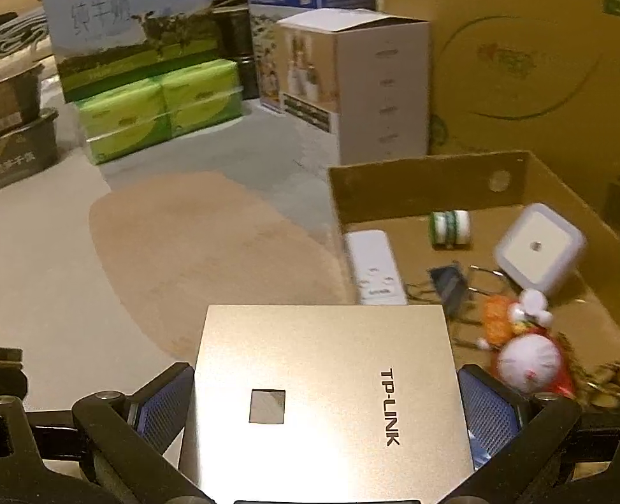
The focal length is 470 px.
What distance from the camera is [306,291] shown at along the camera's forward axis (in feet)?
1.313

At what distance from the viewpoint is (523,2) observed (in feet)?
1.221

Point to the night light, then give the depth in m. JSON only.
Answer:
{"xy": [538, 250], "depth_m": 0.350}

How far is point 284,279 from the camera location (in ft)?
1.365

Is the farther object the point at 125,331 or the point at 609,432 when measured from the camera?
the point at 125,331

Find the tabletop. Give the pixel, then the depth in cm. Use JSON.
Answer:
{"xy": [9, 275], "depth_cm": 45.7}

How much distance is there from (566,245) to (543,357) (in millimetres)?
115

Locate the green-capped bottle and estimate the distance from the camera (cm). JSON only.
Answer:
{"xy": [450, 229], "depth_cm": 41.2}

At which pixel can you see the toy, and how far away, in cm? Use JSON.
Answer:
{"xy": [529, 358], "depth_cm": 26.2}

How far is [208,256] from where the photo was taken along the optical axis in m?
0.452

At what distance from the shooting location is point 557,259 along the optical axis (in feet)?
1.095

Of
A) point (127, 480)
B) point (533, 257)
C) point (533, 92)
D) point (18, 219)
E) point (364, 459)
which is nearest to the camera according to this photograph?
point (127, 480)

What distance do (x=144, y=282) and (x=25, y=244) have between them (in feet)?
0.697

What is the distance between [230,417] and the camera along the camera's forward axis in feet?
0.401

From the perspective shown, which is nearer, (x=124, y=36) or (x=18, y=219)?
(x=18, y=219)

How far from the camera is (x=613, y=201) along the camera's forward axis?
0.381 meters

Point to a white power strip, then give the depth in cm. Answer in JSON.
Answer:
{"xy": [376, 266], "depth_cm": 38.4}

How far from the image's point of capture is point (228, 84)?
0.730m

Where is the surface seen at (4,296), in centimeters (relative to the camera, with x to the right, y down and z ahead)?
(-32.2, 4.6, 42.6)

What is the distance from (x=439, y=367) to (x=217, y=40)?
76.6 cm

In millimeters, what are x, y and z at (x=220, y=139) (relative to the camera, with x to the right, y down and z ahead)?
(-135, -169, 697)

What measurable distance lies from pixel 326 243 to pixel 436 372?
1.064 ft

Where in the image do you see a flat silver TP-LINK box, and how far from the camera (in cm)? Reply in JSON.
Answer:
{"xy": [328, 396], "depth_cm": 12.7}
